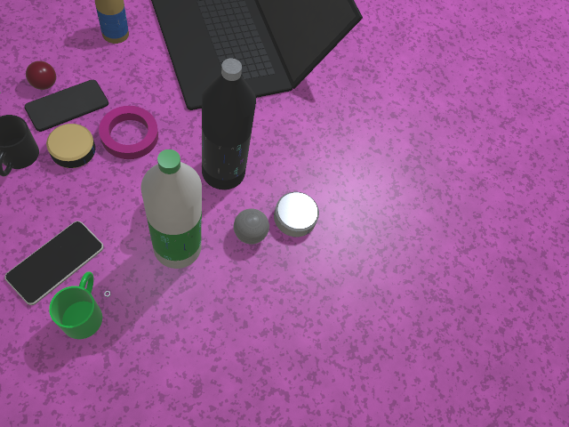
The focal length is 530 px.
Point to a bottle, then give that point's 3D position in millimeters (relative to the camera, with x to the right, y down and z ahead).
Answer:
(227, 126), at (-93, -141, 865)

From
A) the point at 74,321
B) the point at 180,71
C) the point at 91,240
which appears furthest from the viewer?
the point at 180,71

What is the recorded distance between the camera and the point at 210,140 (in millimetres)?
919

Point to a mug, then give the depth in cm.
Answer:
(19, 151), 97.1 cm

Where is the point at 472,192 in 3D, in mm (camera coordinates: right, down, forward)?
(403, -45, 1140)

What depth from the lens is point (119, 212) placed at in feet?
3.299

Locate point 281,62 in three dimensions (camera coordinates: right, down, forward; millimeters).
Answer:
(-7, -341, 1206)

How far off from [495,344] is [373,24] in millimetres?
800

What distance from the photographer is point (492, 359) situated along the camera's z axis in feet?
3.228

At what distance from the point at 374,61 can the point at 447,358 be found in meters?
0.695

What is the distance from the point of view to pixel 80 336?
0.881 m

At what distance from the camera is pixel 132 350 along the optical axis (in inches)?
35.43

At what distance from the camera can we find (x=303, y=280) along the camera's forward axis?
998 mm

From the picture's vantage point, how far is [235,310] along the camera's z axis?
95.5 cm

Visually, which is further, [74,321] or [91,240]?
[91,240]

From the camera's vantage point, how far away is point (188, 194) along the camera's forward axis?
76.2 centimetres

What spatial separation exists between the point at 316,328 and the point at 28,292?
50.5 cm

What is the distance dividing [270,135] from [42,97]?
18.54 inches

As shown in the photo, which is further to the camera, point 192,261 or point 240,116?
point 192,261
